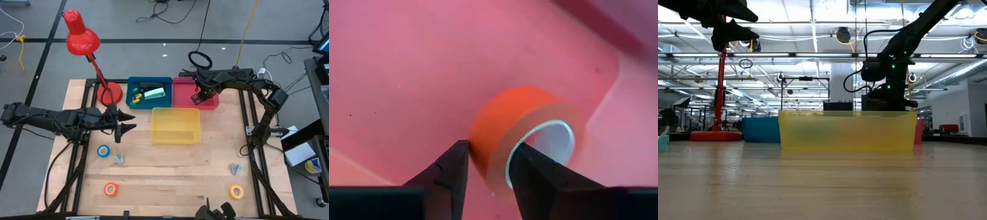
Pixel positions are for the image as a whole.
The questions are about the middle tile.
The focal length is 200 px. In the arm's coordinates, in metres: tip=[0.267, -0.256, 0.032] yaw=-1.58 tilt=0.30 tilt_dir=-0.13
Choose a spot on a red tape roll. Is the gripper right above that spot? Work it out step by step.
Red tape roll: pixel (516, 132)
Going straight down, the gripper lands at: (486, 145)
Gap right in the picture ≈ 0.011 m
Gap up in the picture ≈ 0.010 m
Picture right, in the arm's axes = (cos(yaw), sin(yaw)) = (cos(-1.58), sin(-1.58)) = (-0.009, -1.000)
Picture up, in the arm's axes = (-sin(yaw), cos(yaw)) = (1.000, -0.009)
Move = gap right · picture right + gap up · picture up = 0.011 · (-0.009, -1.000) + 0.010 · (1.000, -0.009) = (0.010, -0.011) m
Target = tip + move = (0.267, -0.256) + (0.010, -0.011) = (0.277, -0.267) m
Distance to move = √(0.010² + (-0.011)²) = 0.015 m
Lined up (within 0.02 m)? 0.015 < 0.02, so yes
